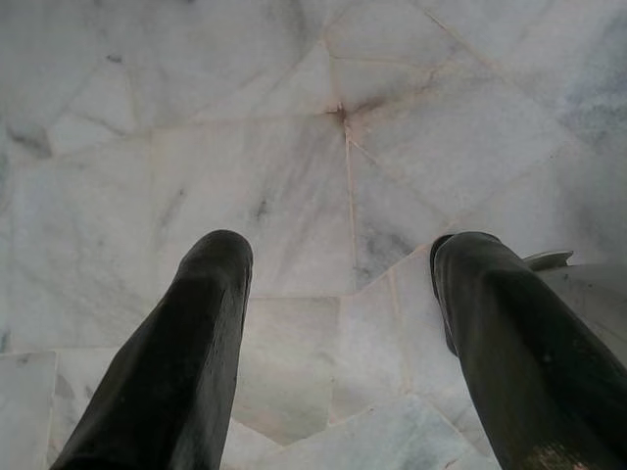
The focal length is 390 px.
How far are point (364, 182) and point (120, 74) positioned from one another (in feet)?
1.750

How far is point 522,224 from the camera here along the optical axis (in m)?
0.597

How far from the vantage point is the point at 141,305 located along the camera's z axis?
70.6 cm

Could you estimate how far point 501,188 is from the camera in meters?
0.604

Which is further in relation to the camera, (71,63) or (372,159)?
(71,63)

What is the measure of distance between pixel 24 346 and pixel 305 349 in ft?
1.829

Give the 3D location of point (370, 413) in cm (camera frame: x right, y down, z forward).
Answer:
(8.8, 28.3, 62.9)

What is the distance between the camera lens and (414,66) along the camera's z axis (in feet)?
2.069

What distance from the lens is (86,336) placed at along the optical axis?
0.726m

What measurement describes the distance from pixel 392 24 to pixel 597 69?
0.315 metres

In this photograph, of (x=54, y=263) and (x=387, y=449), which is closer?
(x=387, y=449)

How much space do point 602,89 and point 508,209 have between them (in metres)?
0.222

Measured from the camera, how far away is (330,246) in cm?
64.5

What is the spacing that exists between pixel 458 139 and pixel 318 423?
512 mm

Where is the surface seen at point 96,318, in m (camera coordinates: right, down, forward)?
(-0.407, 0.151, 0.724)

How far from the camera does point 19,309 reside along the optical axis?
0.761 metres

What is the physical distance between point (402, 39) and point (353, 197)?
26.7 cm

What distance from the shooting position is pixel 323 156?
661 millimetres

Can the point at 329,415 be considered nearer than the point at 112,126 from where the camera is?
Yes

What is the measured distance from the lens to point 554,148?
59.6cm

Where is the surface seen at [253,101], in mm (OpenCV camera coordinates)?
(-109, -237, 682)
